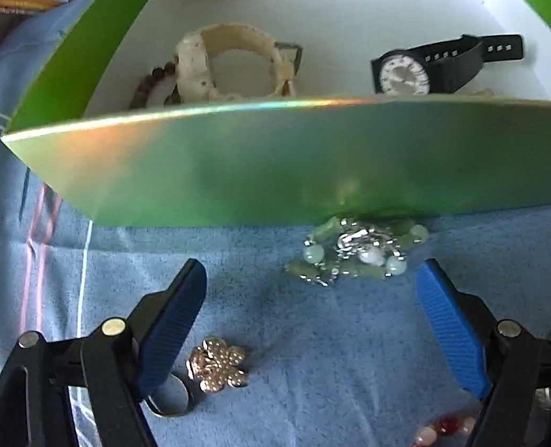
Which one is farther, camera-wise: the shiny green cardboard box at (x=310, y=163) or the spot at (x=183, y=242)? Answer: The spot at (x=183, y=242)
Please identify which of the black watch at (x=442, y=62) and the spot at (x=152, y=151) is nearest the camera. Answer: The spot at (x=152, y=151)
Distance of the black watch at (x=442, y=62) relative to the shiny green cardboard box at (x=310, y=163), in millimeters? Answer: 98 millimeters
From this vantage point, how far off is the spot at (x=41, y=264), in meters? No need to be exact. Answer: 0.14 meters
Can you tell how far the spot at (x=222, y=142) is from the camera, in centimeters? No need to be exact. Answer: 8 centimeters
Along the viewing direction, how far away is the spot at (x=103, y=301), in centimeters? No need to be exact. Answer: 13 centimeters
